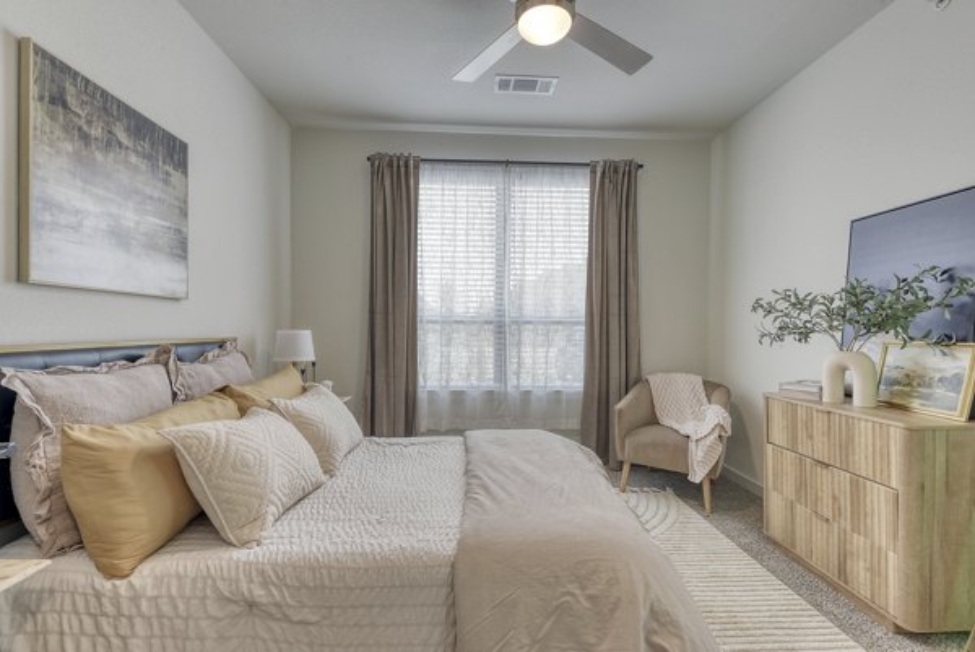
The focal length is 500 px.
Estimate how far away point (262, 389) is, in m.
2.393
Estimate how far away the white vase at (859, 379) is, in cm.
235.0
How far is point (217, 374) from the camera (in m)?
2.336
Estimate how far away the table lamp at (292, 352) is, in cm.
332.0
